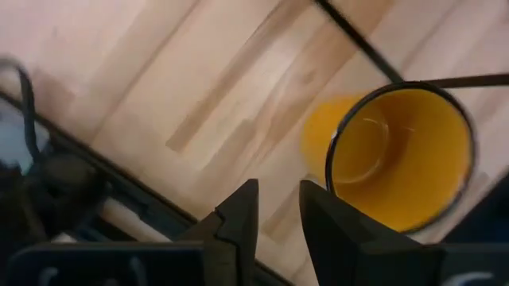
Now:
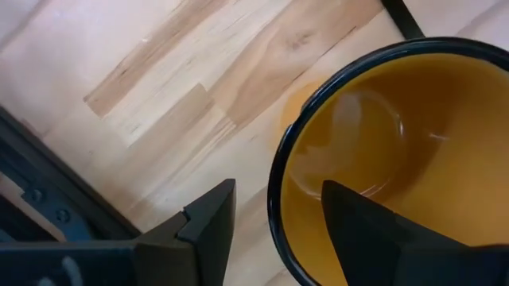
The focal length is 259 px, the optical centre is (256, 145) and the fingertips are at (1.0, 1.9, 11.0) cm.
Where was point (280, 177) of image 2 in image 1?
[330, 171]
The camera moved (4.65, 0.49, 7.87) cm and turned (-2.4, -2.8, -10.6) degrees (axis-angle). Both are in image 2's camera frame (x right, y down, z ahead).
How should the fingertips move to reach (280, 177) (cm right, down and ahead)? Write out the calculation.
In image 1: (330, 171)
Lens distortion: small
Corrected for the turn = (330, 171) rotated by (2.4, 2.8, 10.6) degrees = (338, 175)
Parallax in x = 338 - 280 = 58 px
Pixels from centre = 338 - 256 = 82 px
Depth = (focal length · move right - pixels from centre · move ahead) / parallax = (259 · 4.65 - 82 · 7.87) / 58 = (1204.35 - 645.34) / 58 = 559.01 / 58 = 9.6 cm
Right of the camera = (x - centre x) · depth / focal length = (280 - 256) · 9.6 / 259 = 0.9 cm
Down from the camera = (y - centre y) · depth / focal length = (177 - 145) · 9.6 / 259 = 1.2 cm
From the fingertips = (right, down, depth) - fingertips = (0.9, 1.2, 9.6) - (1.0, 1.9, 11.0) = (-0.1, -0.7, -1.4) cm
If I closed now, would that point be between the fingertips? maybe
